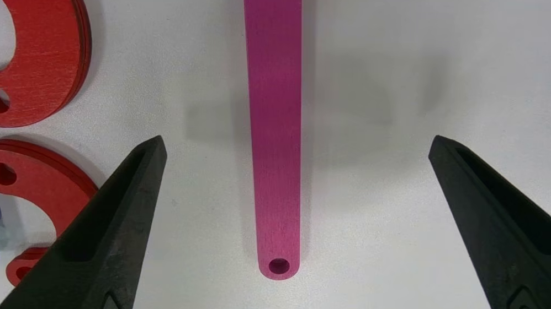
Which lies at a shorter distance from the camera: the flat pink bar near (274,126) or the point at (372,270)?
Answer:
The flat pink bar near (274,126).
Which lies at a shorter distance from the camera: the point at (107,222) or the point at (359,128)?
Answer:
The point at (107,222).
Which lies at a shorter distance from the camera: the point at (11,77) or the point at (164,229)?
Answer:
The point at (11,77).
